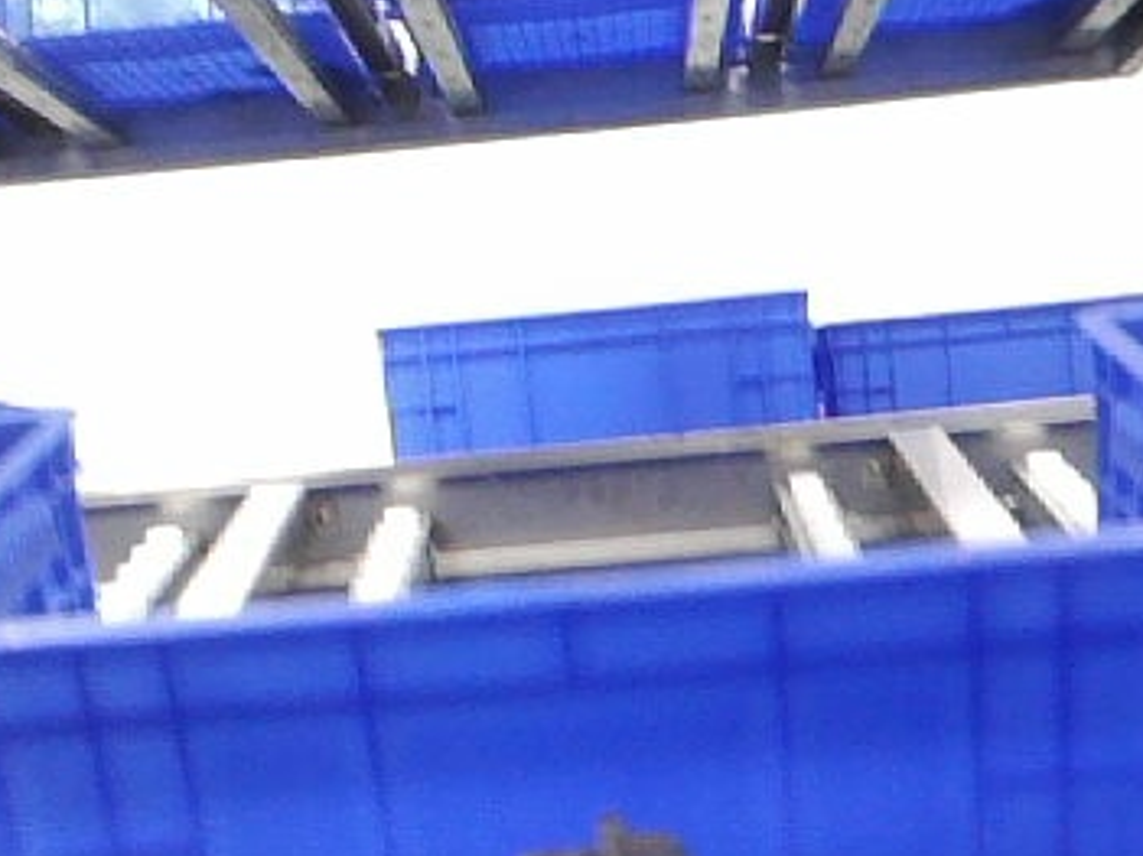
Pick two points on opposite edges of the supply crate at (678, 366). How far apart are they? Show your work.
Actual span ≈ 41.8 cm
Edge pixels: (390, 394), (811, 355)
Span in pixels = √((811 − 390)² + (394 − 355)²) = 423 px
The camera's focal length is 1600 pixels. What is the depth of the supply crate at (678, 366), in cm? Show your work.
Depth = focal length × actual span ÷ span in pixels = 1600 × 41.8 ÷ 423 = 158.1 cm
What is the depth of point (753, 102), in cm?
209.9
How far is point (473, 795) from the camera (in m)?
0.547
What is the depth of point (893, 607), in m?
0.526
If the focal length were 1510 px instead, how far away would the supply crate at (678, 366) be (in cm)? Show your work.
Depth = focal length × actual span ÷ span in pixels = 1510 × 41.8 ÷ 423 = 149.2 cm
